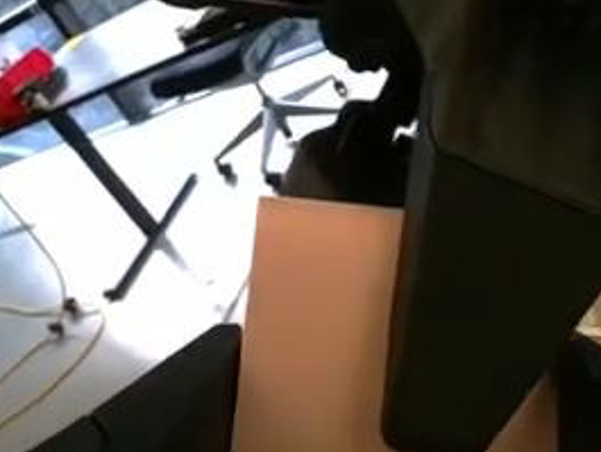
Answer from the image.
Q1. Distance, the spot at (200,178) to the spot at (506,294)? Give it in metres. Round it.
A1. 3.37 m

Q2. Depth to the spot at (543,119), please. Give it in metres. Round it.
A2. 0.09 m

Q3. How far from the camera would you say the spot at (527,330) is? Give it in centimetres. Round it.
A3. 9 cm

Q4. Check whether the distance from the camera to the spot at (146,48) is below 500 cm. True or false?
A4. true

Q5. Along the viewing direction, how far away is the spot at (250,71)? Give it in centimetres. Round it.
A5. 277 cm

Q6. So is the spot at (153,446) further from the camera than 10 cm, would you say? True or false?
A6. false

